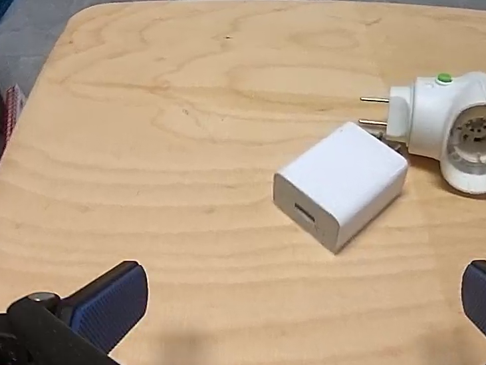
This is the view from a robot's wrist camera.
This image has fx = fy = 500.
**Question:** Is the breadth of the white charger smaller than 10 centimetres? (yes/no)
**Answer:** yes

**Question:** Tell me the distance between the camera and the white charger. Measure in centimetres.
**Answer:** 21.6

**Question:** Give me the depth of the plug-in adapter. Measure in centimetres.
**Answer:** 23.1

